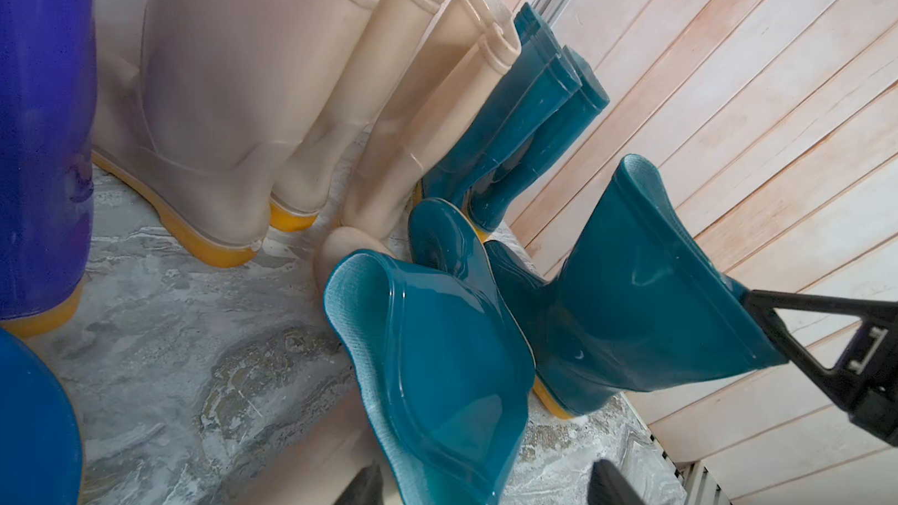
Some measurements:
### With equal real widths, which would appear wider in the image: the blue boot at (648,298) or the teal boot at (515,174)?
The blue boot.

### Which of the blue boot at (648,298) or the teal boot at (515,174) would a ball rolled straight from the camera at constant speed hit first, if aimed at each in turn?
The blue boot.

